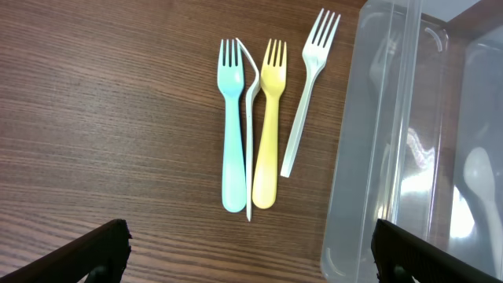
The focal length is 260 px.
1. Moving from the white fork seen at (307,86) to the blue fork seen at (231,134), does the horizontal pixel coordinate increase?
No
2. Which way does the blue fork seen at (231,134) slide in the picture if it's pulled away from the white fork seen at (307,86), right or left?
Left
